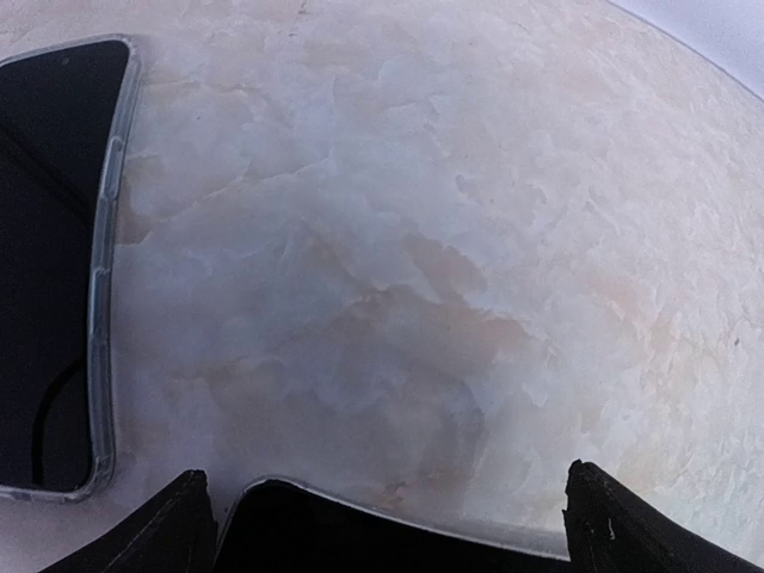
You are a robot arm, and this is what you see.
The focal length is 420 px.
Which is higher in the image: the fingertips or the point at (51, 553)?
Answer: the fingertips
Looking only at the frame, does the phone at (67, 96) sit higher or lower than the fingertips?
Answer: higher
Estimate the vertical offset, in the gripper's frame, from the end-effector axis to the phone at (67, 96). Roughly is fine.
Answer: up: 10 cm
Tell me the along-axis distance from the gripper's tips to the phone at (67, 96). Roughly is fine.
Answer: 6 cm
